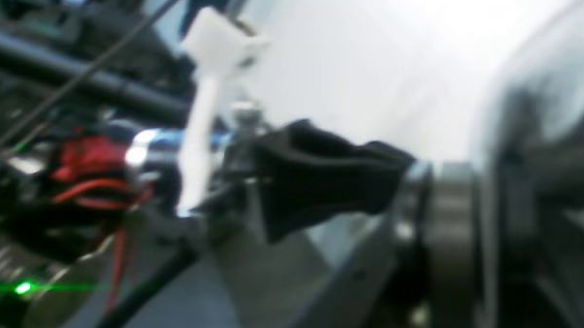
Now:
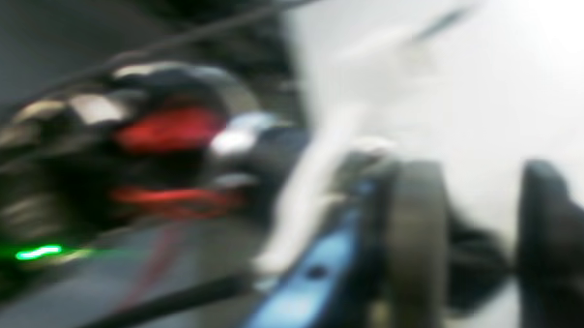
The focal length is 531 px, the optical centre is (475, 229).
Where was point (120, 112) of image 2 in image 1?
[43, 163]
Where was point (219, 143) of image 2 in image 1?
[130, 156]
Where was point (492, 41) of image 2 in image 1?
[355, 23]
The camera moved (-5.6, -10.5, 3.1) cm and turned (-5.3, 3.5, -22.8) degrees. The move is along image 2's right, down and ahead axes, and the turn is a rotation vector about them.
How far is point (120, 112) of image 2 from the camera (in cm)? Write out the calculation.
Same point in image 1: (43, 163)
Lens distortion: small
Corrected for the turn = (43, 163) rotated by (5.3, -3.5, 22.8) degrees = (48, -76)
Disparity in y = -76 - 112 = -188 px
Pixels from centre = -76 - 229 = -305 px
Depth = (focal length * move down - pixels from centre * move ahead) / disparity = (531 * (-10.5) - (-305) * 3.1) / (-188) = (-5575.5 - (-945.5)) / (-188) = -4630 / (-188) = 24.6 cm
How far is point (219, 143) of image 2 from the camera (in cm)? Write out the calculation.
Same point in image 1: (130, 156)
Lens distortion: small
Corrected for the turn = (130, 156) rotated by (5.3, -3.5, 22.8) degrees = (142, -43)
Disparity in y = -43 - 143 = -186 px
Pixels from centre = -43 - 229 = -272 px
Depth = (focal length * move down - pixels from centre * move ahead) / disparity = (531 * (-10.5) - (-272) * 3.1) / (-186) = (-5575.5 - (-843.2)) / (-186) = -4732.3 / (-186) = 25.4 cm
